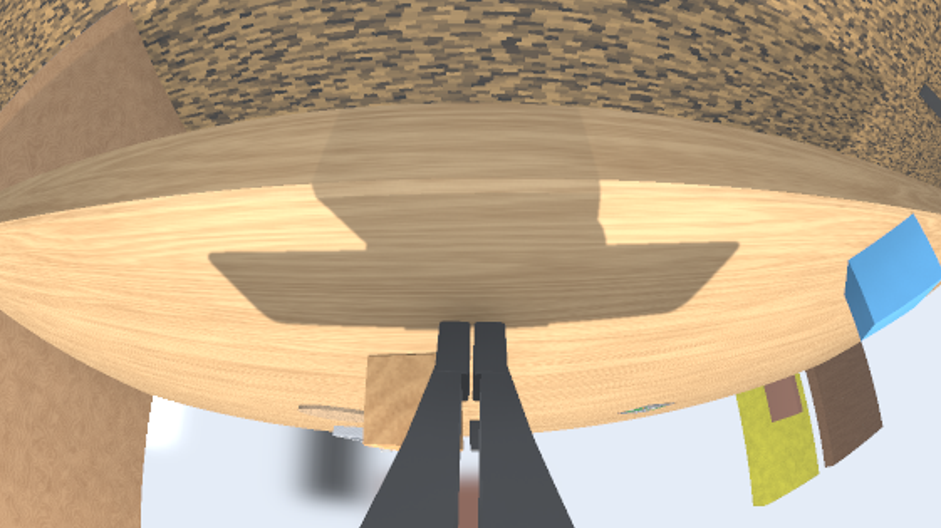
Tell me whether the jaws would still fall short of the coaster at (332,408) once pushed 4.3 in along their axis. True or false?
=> false
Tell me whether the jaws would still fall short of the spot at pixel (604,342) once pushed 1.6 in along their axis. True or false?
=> false
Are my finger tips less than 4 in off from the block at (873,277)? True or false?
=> false
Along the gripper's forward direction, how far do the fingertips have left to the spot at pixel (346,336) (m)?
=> About 0.008 m, forward only.
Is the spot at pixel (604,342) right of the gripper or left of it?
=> Looks like right.
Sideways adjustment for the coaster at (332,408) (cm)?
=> Maybe 12.6 cm left.
